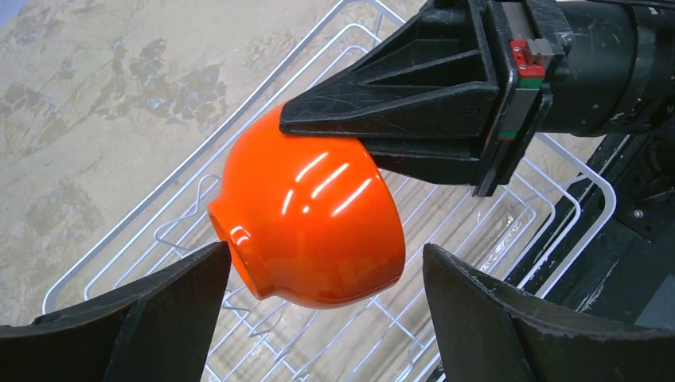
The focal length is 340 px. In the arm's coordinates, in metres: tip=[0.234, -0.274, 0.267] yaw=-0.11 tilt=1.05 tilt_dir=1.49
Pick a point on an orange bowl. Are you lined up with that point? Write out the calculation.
Orange bowl: at (303, 214)
Going straight down, the gripper lands at: (325, 249)
Error right in the picture: about -0.006 m
Error up in the picture: about 0.012 m
Picture right, in the arm's axes = (cos(yaw), sin(yaw)) = (cos(-0.11), sin(-0.11)) = (0.994, -0.110)
Picture up, in the arm's axes = (-sin(yaw), cos(yaw)) = (0.110, 0.994)
Move = error right * picture right + error up * picture up = -0.006 * (0.994, -0.110) + 0.012 * (0.110, 0.994) = (-0.005, 0.013) m
New position = tip + move = (0.234, -0.274) + (-0.005, 0.013) = (0.229, -0.261) m
Distance to move = sqrt((-0.005)^2 + 0.013^2) = 0.014 m
Lined up (within 0.02 m)? 0.014 < 0.02, so yes
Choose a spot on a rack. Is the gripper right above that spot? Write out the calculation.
Rack: at (366, 341)
Going straight down, the gripper lands at: (325, 249)
Error right in the picture: about 0.026 m
Error up in the picture: about -0.092 m
Picture right, in the arm's axes = (cos(yaw), sin(yaw)) = (cos(-0.11), sin(-0.11)) = (0.994, -0.110)
Picture up, in the arm's axes = (-sin(yaw), cos(yaw)) = (0.110, 0.994)
Move = error right * picture right + error up * picture up = 0.026 * (0.994, -0.110) + (-0.092) * (0.110, 0.994) = (0.016, -0.094) m
New position = tip + move = (0.234, -0.274) + (0.016, -0.094) = (0.250, -0.368) m
Distance to move = sqrt(0.016^2 + (-0.094)^2) = 0.095 m
Lined up (within 0.02 m)? 0.095 >= 0.02, so no
